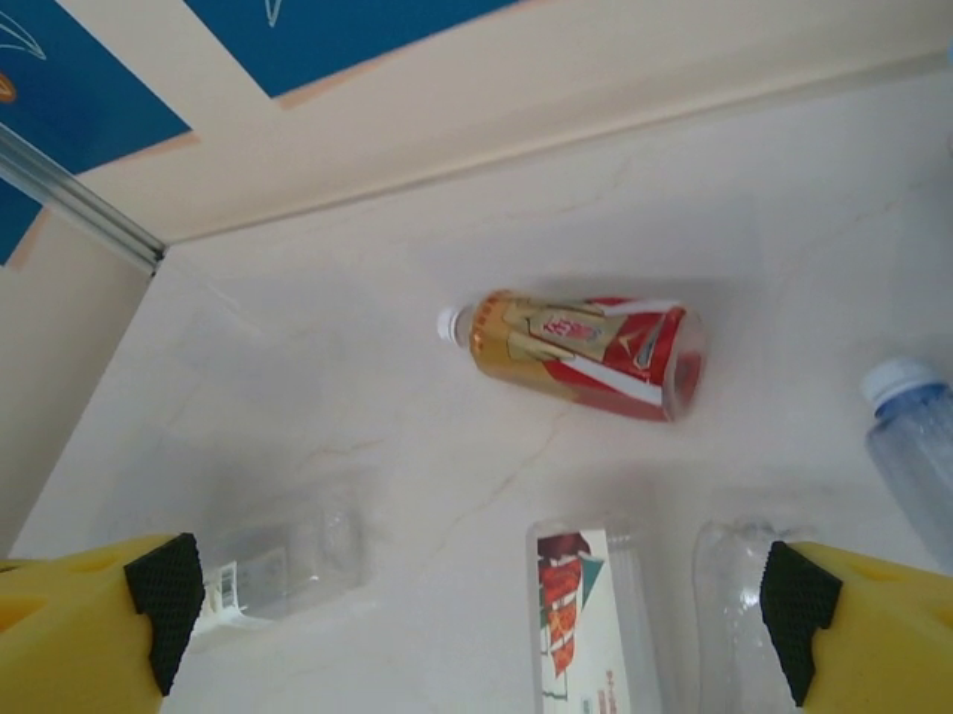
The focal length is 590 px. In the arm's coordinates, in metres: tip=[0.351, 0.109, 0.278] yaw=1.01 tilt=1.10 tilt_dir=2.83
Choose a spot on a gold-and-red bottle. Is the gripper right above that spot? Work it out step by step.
Gold-and-red bottle: at (623, 356)
Going straight down, the gripper lands at: (713, 681)
Offset right in the picture ≈ -0.007 m
Offset up in the picture ≈ 0.158 m
Picture right, in the arm's axes = (cos(yaw), sin(yaw)) = (cos(1.01), sin(1.01)) = (0.532, 0.847)
Picture up, in the arm's axes = (-sin(yaw), cos(yaw)) = (-0.847, 0.532)
Move = offset right × picture right + offset up × picture up = -0.007 × (0.532, 0.847) + 0.158 × (-0.847, 0.532) = (-0.138, 0.078) m
Target = tip + move = (0.351, 0.109) + (-0.138, 0.078) = (0.213, 0.187) m
Distance to move = √((-0.138)² + 0.078²) = 0.159 m
Lined up (within 0.02 m)? 0.159 ≥ 0.02, so no
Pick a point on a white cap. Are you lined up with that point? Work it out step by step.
White cap: at (898, 375)
Going straight down, the gripper lands at: (713, 681)
Offset right in the picture ≈ 0.117 m
Offset up in the picture ≈ 0.123 m
Picture right, in the arm's axes = (cos(yaw), sin(yaw)) = (cos(1.01), sin(1.01)) = (0.532, 0.847)
Picture up, in the arm's axes = (-sin(yaw), cos(yaw)) = (-0.847, 0.532)
Move = offset right × picture right + offset up × picture up = 0.117 × (0.532, 0.847) + 0.123 × (-0.847, 0.532) = (-0.042, 0.165) m
Target = tip + move = (0.351, 0.109) + (-0.042, 0.165) = (0.309, 0.274) m
Distance to move = √((-0.042)² + 0.165²) = 0.170 m
Lined up (within 0.02 m)? 0.170 ≥ 0.02, so no
